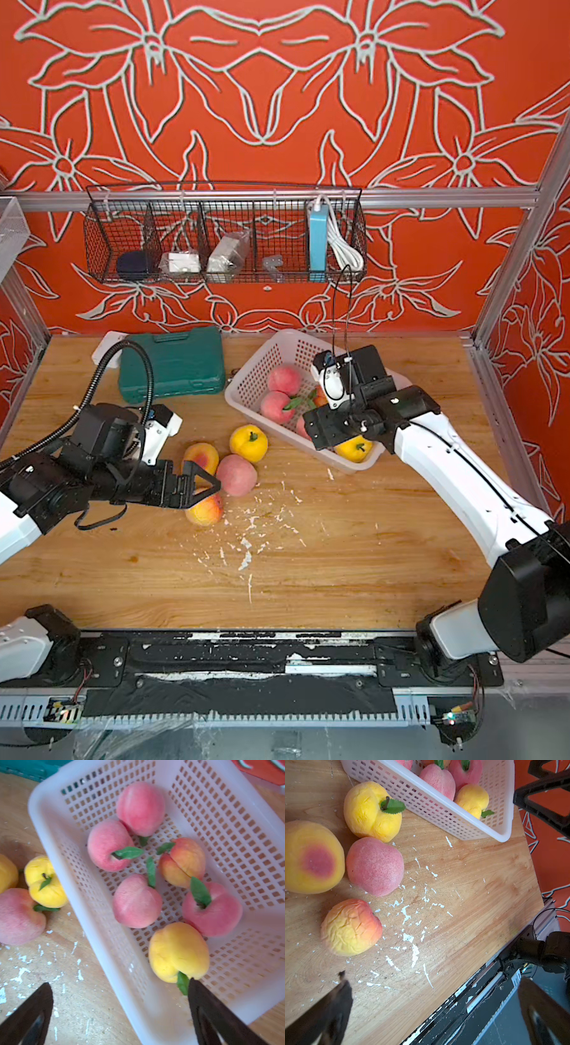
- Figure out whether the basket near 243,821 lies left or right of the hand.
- right
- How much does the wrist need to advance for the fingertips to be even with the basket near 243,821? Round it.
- approx. 18 cm
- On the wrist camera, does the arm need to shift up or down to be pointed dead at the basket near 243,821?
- up
